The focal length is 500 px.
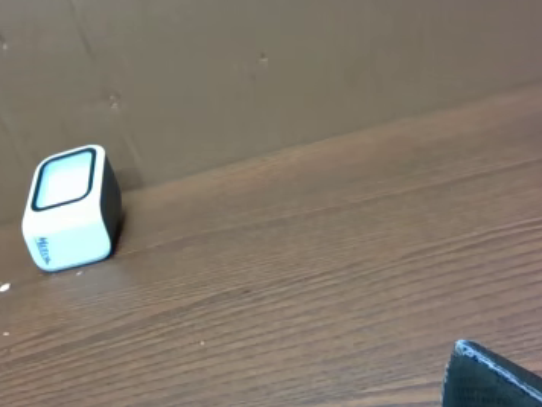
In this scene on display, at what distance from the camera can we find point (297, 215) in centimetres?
48.8

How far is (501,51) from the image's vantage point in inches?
23.43

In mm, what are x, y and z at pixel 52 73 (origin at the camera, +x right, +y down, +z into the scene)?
(-269, -160, 572)

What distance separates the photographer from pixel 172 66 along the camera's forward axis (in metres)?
0.577

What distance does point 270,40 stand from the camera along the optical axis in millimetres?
572

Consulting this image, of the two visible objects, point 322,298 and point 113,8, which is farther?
point 113,8

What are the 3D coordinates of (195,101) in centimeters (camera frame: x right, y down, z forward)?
(-9.4, -12.6, 59.9)

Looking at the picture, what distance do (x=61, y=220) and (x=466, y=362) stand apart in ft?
1.514

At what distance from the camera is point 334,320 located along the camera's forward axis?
0.357m

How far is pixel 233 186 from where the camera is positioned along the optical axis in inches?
22.77

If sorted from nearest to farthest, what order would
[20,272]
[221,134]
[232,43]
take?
[20,272] < [232,43] < [221,134]

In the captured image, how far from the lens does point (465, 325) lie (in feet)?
1.081

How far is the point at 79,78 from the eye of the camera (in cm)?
57.6

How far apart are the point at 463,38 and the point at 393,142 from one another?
5.65 inches

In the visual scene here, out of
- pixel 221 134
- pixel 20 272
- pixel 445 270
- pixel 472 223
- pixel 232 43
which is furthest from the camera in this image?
pixel 221 134

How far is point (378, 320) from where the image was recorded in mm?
348

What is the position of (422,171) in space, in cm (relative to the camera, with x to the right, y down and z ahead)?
(14.5, -3.2, 50.3)

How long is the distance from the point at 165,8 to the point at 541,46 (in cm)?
42.9

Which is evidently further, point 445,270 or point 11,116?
point 11,116

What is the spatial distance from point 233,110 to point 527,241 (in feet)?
1.151

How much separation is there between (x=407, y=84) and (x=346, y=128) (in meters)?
0.086

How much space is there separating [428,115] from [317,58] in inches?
5.85

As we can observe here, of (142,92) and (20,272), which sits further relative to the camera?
(142,92)
